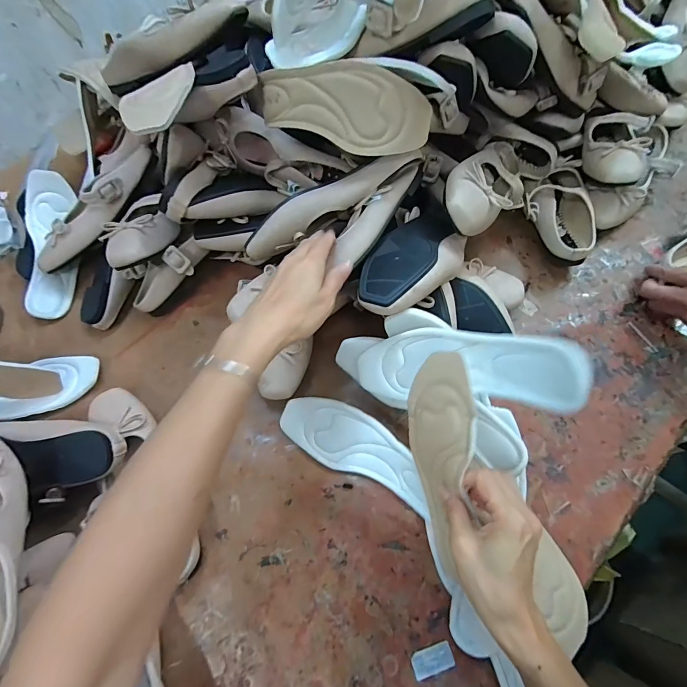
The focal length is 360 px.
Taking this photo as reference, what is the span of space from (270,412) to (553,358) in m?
0.33

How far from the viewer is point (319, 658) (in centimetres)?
35.8

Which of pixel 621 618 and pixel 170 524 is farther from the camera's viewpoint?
pixel 621 618

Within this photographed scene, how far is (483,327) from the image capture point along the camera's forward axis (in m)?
0.44

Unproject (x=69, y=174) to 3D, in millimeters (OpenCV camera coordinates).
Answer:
(-552, -340, 723)

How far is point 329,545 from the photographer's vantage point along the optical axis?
15.75 inches

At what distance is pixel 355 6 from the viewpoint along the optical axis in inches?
16.25

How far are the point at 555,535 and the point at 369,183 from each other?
0.44 meters

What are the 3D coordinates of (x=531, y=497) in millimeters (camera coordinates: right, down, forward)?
(213, 175, 408)

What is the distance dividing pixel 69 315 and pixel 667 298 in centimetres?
83.0

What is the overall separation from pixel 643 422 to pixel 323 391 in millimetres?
393

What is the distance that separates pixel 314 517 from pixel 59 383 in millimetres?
380

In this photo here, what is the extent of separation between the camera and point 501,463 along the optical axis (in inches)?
15.01

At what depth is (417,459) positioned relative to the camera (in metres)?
0.37

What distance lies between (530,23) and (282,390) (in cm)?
47.7

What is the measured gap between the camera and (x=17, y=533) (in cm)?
29.8

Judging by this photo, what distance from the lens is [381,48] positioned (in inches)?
15.83

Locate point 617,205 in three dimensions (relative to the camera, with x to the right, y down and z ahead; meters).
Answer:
(0.405, -0.205, 0.531)

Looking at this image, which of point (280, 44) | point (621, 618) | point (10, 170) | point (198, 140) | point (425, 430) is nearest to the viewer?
point (425, 430)

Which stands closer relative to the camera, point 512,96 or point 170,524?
point 170,524

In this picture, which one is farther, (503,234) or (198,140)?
(503,234)

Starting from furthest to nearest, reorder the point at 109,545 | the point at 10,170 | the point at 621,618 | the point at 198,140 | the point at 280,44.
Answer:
the point at 621,618, the point at 10,170, the point at 198,140, the point at 280,44, the point at 109,545

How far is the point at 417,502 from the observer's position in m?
0.40
